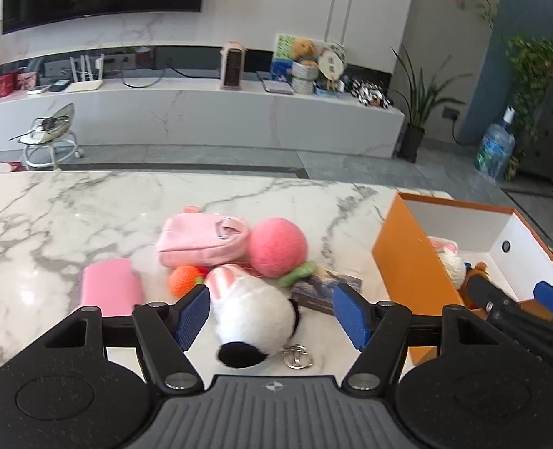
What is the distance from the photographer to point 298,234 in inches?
15.58

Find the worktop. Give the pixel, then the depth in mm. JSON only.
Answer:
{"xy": [64, 221], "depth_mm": 433}

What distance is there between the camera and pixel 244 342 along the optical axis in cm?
28.6

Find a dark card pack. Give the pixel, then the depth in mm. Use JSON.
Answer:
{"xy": [324, 288], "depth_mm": 393}

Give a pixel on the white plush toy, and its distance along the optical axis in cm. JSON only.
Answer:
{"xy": [249, 315], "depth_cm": 29.4}

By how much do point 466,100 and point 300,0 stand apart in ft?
4.797

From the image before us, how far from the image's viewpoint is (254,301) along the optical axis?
0.996 ft

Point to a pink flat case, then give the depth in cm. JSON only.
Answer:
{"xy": [111, 288], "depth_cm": 33.6}

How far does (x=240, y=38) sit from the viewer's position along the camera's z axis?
1481 millimetres

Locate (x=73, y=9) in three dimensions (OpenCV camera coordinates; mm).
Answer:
(-1054, -1108, 1061)

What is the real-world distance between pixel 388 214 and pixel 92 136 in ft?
5.141

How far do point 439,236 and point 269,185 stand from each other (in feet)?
1.098

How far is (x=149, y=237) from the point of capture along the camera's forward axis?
44.7 centimetres

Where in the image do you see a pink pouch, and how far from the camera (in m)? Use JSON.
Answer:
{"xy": [199, 242], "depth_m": 0.387}

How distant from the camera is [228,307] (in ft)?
1.000

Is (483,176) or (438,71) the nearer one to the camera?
(438,71)

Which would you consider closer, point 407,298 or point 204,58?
point 407,298

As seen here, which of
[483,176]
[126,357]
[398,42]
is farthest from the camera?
[483,176]

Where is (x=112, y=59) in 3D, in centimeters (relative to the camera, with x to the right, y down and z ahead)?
(-90.8, -91.1, 137.5)

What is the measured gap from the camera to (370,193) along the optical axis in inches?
25.51

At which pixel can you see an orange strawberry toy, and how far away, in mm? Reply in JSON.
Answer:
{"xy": [185, 280], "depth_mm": 354}

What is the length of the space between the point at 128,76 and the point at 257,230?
1.557m

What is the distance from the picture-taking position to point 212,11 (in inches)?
53.04
